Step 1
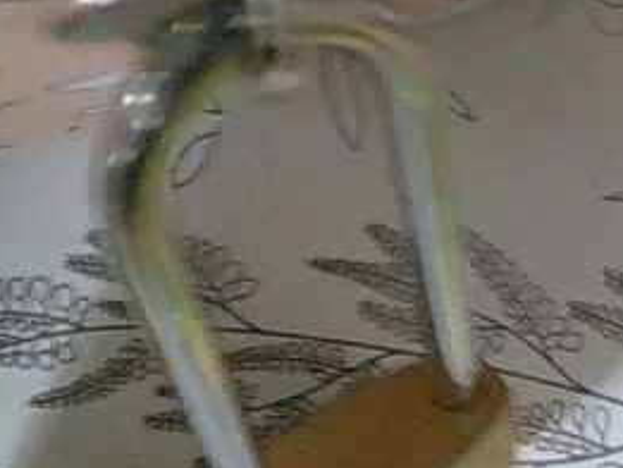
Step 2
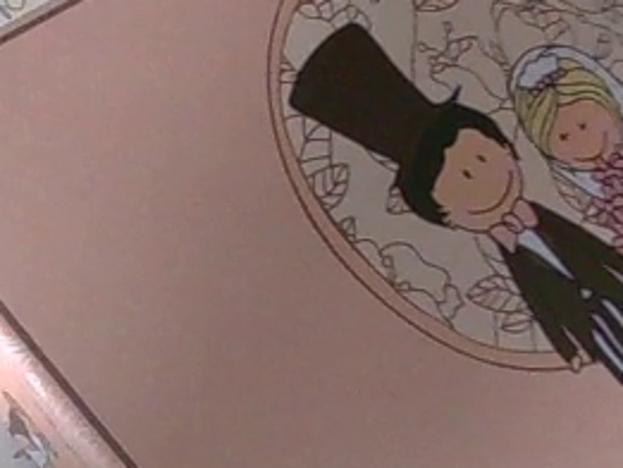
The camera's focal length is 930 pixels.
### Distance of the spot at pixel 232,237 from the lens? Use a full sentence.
The scene depth at the spot at pixel 232,237 is 181 millimetres.

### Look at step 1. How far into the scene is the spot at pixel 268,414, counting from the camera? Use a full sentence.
Seen from the camera, the spot at pixel 268,414 lies at a depth of 106 millimetres.

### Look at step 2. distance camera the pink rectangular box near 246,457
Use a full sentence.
Measured from the camera, the pink rectangular box near 246,457 is 167 millimetres away.

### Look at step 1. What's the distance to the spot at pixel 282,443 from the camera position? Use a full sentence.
Seen from the camera, the spot at pixel 282,443 lies at a depth of 104 millimetres.

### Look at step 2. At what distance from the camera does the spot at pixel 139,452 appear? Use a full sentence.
From the lens, the spot at pixel 139,452 is about 161 millimetres away.

